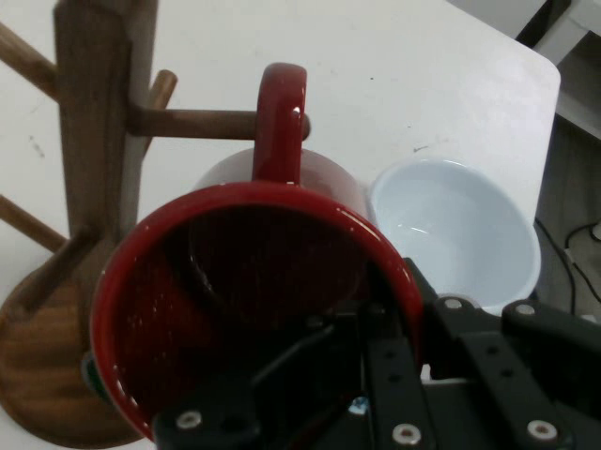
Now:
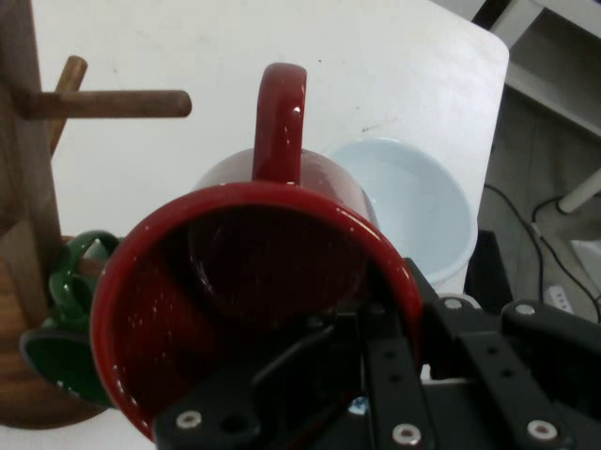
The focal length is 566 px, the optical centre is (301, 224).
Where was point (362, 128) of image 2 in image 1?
[413, 148]
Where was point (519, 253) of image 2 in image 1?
[552, 279]
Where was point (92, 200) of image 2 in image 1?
[145, 211]
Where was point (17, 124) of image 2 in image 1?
[126, 140]
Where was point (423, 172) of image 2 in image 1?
[482, 197]
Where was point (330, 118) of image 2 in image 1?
[381, 136]
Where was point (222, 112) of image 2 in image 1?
hidden
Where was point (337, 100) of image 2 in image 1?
[388, 119]
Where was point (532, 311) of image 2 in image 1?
on the gripper
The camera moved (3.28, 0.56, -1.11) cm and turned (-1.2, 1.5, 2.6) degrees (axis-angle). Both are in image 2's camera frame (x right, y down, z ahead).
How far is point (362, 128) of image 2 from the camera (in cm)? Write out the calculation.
Match in image 1: (413, 148)
Lens distortion: small
Corrected for the turn = (413, 148) rotated by (1.2, -1.5, -2.6) degrees = (394, 132)
Parallax in x = 394 - 362 = 32 px
Pixels from centre = 394 - 301 = 93 px
Depth = (focal length * move right - pixels from centre * move ahead) / parallax = (566 * 3.28 - 93 * (-1.11)) / 32 = (1856.48 - (-103.23)) / 32 = 1959.71 / 32 = 61.2 cm
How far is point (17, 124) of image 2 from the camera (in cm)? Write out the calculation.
Match in image 1: (126, 140)
Lens distortion: small
Corrected for the turn = (126, 140) rotated by (1.2, -1.5, -2.6) degrees = (105, 136)
Parallax in x = 105 - 17 = 88 px
Pixels from centre = 105 - 301 = -196 px
Depth = (focal length * move right - pixels from centre * move ahead) / parallax = (566 * 3.28 - (-196) * (-1.11)) / 88 = (1856.48 - 217.56) / 88 = 1638.92 / 88 = 18.6 cm
